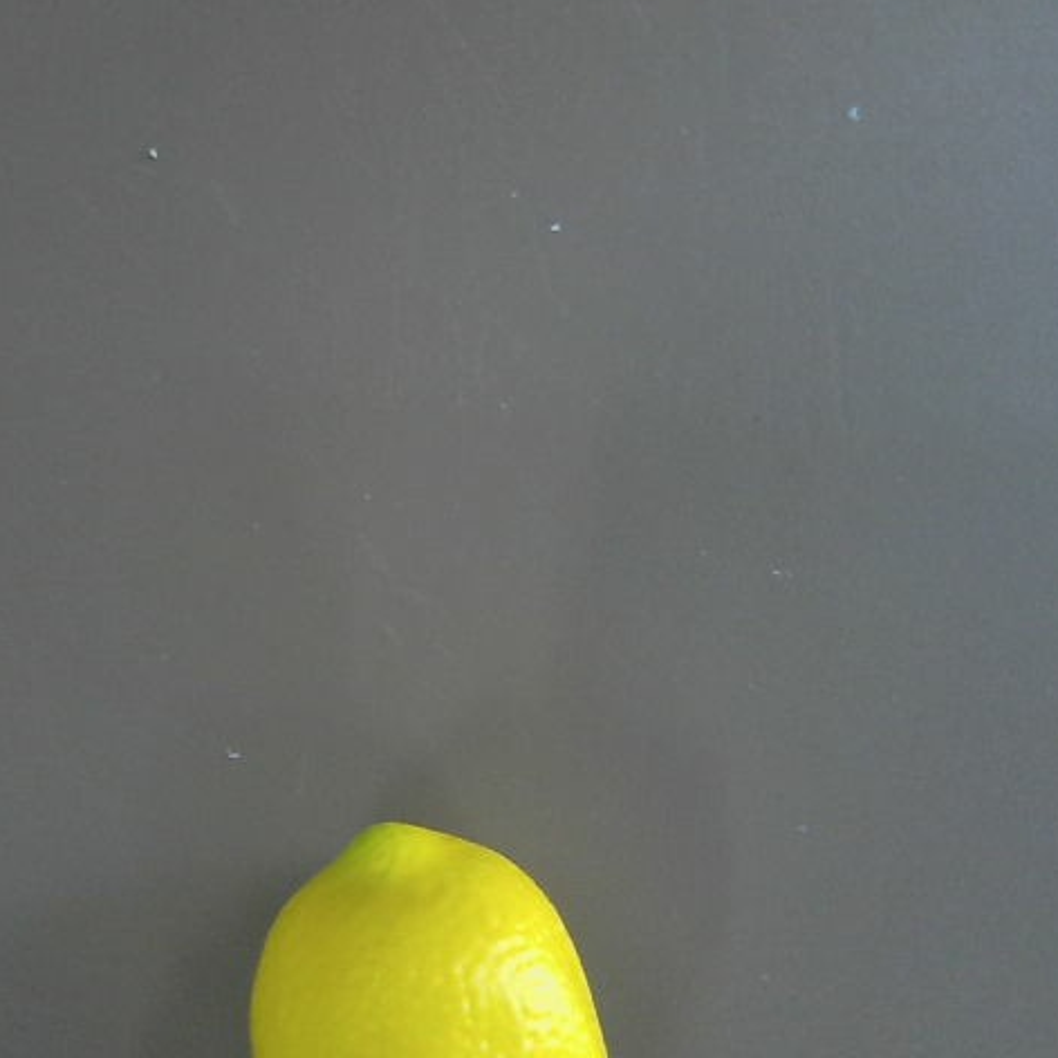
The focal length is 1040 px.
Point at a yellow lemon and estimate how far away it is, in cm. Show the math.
Location: (422, 947)
Opposite edges: (267, 940), (572, 940)
Size in the image = 572 - 267 = 305 px
Actual size ≈ 5.9 cm
Distance = focal length * actual size / size in the image = 1040 * 5.9 / 305 = 20.1 cm
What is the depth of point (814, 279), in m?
0.239
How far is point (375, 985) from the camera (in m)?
0.184
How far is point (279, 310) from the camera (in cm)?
23.2
